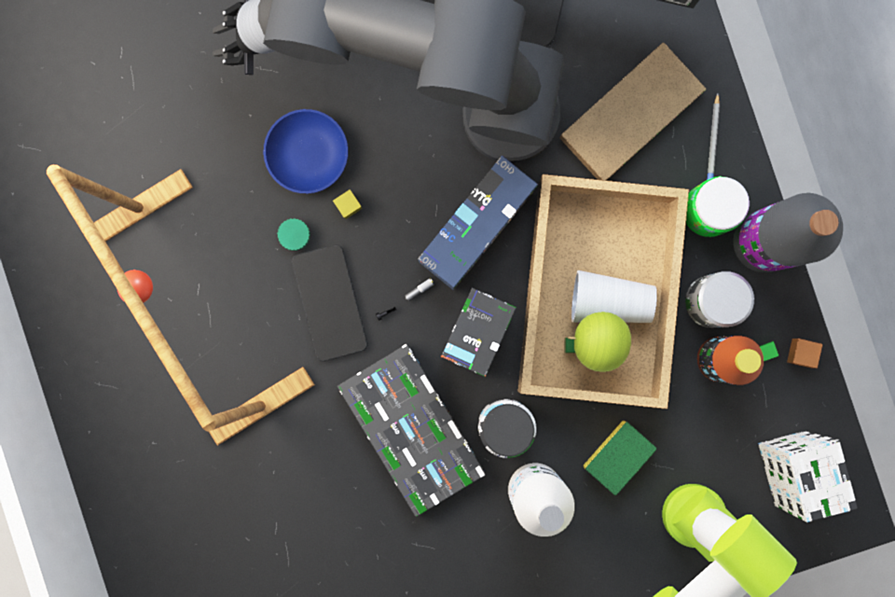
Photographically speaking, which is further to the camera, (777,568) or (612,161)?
(612,161)

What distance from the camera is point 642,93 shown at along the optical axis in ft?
6.15

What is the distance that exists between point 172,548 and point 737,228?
0.92 meters

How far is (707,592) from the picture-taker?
1541mm

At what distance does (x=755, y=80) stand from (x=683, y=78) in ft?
2.57

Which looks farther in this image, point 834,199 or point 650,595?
point 834,199

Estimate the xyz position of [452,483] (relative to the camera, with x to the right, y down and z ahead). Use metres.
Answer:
(0.007, 0.257, 1.858)

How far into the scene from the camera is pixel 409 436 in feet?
6.10

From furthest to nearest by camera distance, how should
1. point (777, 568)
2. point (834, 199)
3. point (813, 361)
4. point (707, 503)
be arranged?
point (834, 199), point (813, 361), point (707, 503), point (777, 568)

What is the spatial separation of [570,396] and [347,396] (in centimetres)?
30.9

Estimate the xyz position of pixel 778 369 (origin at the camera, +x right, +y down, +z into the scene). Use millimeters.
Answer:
(470, 101, 1895)

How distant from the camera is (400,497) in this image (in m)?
1.89

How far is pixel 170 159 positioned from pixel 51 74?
0.21 m

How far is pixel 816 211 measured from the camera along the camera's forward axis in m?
1.62

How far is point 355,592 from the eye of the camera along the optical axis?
6.186 ft

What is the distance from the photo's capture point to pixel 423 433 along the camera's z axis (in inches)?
73.23

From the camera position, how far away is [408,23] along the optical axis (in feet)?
4.99
